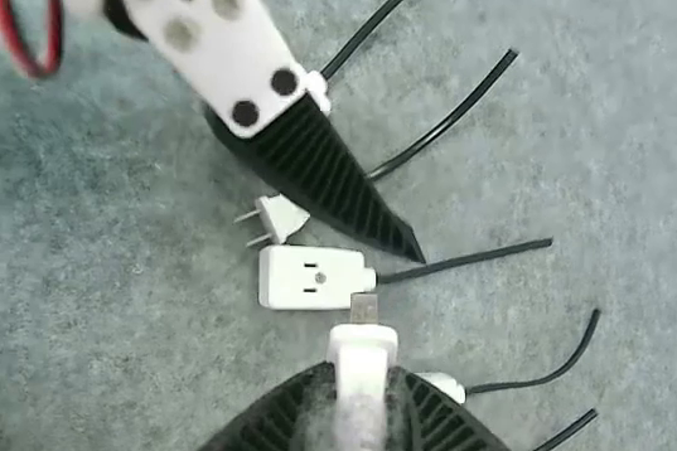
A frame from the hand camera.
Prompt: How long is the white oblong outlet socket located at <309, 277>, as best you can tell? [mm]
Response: Approximately 58 millimeters.

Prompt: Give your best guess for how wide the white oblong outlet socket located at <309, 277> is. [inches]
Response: My estimate is 1.2 inches.

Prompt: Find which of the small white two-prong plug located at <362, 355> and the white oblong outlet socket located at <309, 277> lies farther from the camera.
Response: I'd go with the white oblong outlet socket.

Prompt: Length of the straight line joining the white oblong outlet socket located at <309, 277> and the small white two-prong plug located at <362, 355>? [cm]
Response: 15.5 centimeters or so.

